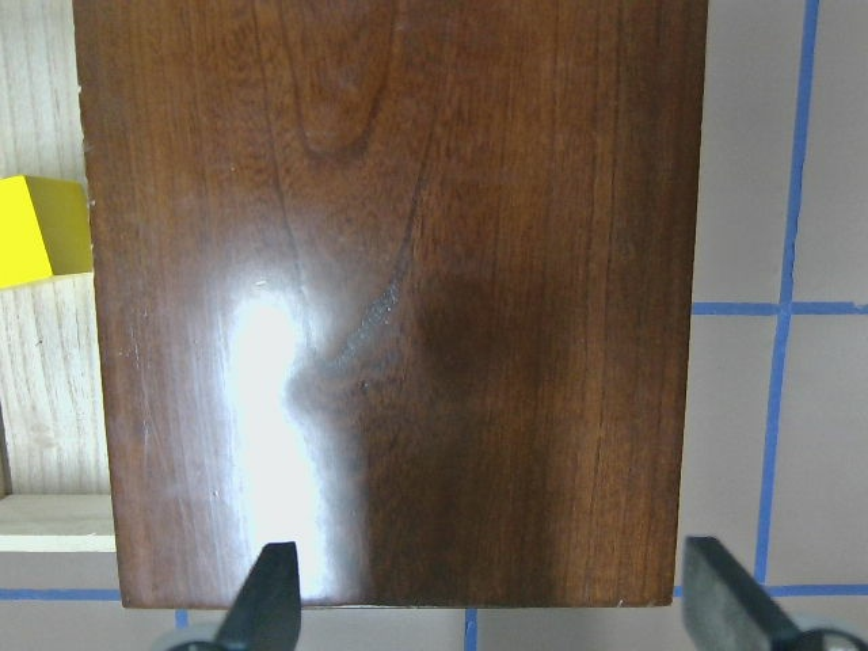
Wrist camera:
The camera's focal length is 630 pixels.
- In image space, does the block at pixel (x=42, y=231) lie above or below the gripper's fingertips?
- The block at pixel (x=42, y=231) appears above the gripper's fingertips in the picture.
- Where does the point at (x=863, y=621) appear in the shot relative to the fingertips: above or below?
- The point at (x=863, y=621) appears below the fingertips in the shot.
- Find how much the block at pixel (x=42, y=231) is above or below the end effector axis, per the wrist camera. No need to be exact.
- 9 centimetres up relative to the gripper axis.
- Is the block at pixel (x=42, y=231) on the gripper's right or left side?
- I'm going with left.
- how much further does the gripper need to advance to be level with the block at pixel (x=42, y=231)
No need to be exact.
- Approx. 16 centimetres.
